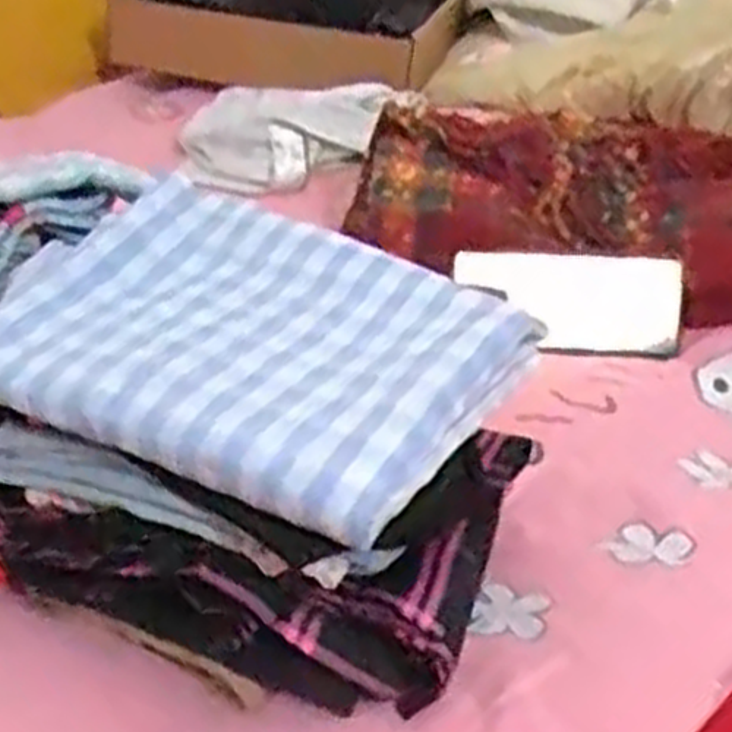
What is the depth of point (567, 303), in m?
0.814
